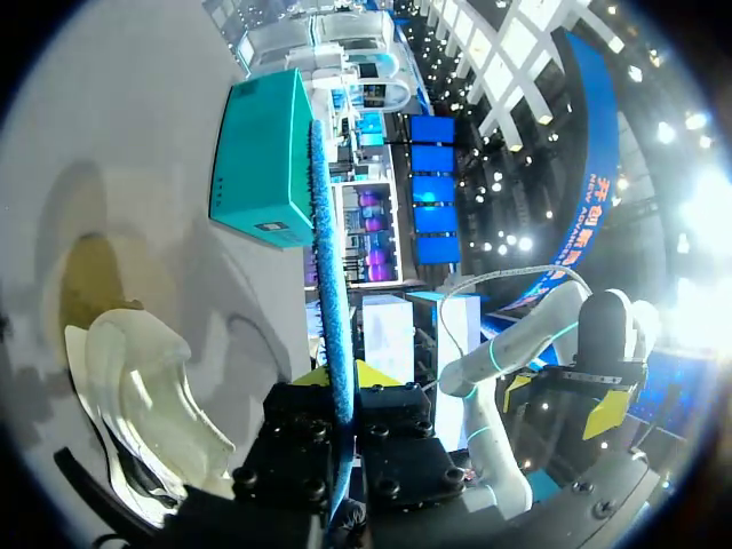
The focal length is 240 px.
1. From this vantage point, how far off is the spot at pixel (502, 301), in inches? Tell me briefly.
The depth of the spot at pixel (502, 301) is 205.1 in.
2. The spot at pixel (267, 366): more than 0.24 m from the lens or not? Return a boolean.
true
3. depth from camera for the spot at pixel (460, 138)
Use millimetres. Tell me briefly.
From where the picture was taken, the spot at pixel (460, 138) is about 6064 mm away.
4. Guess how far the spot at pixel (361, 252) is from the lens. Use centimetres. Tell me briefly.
The distance from the camera to the spot at pixel (361, 252) is 659.2 cm.
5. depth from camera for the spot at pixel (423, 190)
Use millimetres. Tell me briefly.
In this image, the depth of the spot at pixel (423, 190) is roughly 6647 mm.
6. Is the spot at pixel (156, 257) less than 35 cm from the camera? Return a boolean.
true
